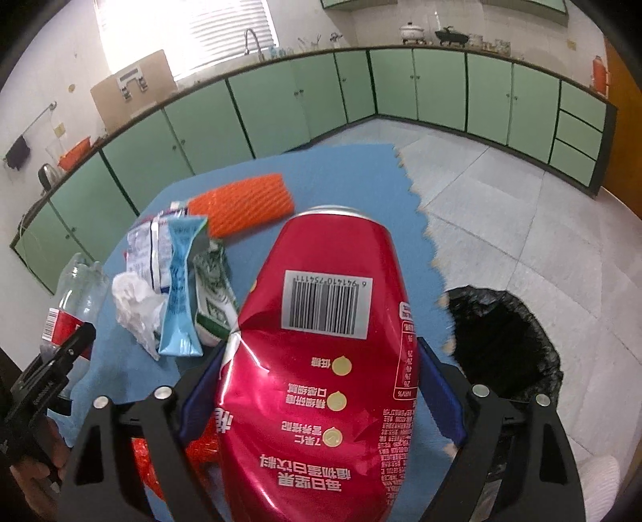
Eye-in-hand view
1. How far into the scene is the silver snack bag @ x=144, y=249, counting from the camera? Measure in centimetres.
24.2 centimetres
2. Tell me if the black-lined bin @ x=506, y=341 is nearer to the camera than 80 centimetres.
yes
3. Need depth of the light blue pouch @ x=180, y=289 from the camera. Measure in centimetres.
16.5 centimetres
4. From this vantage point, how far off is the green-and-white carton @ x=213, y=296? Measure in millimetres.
191 millimetres
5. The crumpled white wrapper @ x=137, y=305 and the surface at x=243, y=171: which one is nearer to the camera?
the crumpled white wrapper @ x=137, y=305
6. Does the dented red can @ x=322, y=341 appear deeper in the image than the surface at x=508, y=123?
no
